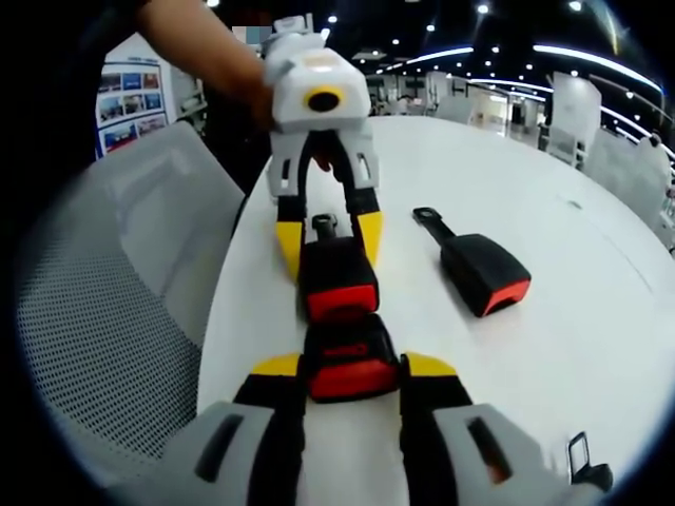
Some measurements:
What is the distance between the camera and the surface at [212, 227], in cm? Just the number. 26.2
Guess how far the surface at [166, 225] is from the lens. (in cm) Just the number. 18.3
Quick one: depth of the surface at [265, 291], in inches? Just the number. 7.2
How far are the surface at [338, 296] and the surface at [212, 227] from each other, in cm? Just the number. 22.7
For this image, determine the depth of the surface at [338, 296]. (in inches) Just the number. 5.3
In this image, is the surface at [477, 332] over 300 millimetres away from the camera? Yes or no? no
